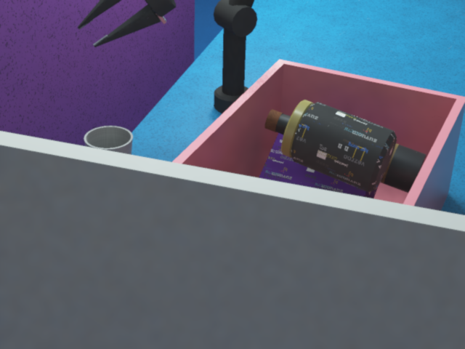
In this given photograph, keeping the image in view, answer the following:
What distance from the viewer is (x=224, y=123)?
1.13 metres

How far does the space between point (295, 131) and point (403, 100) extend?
24.6 centimetres

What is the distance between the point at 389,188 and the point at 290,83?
0.23 meters

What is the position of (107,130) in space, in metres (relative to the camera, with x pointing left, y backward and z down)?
(0.192, -1.260, -0.068)

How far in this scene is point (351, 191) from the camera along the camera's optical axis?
1176 mm

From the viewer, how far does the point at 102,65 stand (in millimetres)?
1891

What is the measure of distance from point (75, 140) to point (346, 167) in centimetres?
90.9

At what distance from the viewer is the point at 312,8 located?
2022 millimetres

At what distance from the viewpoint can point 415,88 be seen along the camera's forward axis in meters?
1.24

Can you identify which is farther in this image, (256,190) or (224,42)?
(224,42)

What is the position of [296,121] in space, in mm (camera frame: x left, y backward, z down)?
(-85, -1087, -70)

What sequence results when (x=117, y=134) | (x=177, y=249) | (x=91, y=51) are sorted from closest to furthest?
1. (x=177, y=249)
2. (x=117, y=134)
3. (x=91, y=51)

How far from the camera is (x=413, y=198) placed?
975 millimetres

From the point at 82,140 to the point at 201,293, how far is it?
1.26 metres

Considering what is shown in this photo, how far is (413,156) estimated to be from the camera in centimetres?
113.8

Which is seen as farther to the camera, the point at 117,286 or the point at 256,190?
the point at 117,286

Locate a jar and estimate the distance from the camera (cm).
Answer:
(338,145), 106.6 cm

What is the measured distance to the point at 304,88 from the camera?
1.31 meters
